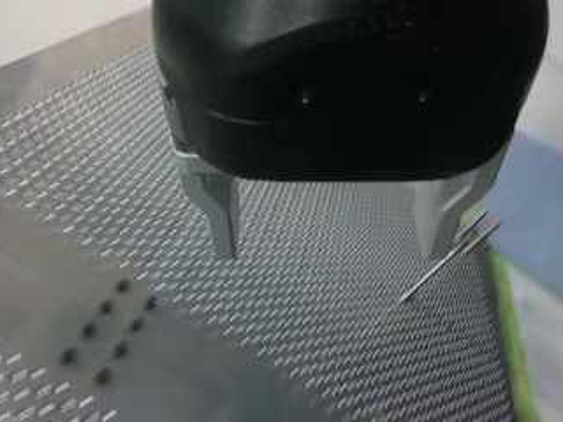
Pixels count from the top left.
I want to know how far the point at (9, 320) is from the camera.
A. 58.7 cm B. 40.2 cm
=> B.
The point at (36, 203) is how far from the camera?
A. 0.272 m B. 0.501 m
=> B.
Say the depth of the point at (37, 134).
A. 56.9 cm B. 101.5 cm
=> A.
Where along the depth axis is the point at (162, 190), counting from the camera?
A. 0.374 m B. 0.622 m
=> B.
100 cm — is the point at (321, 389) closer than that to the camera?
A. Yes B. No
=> A.
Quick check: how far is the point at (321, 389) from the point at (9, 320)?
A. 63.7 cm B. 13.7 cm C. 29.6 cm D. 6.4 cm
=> C.
